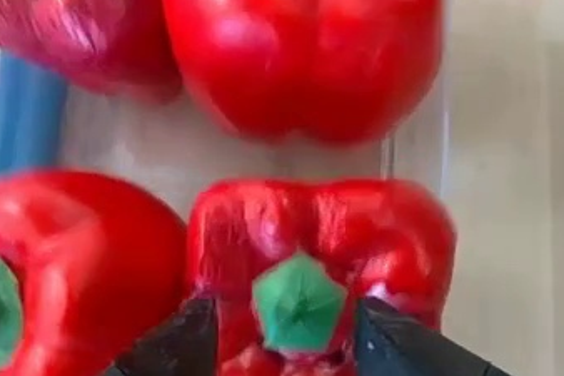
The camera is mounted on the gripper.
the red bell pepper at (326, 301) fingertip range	0.009 m
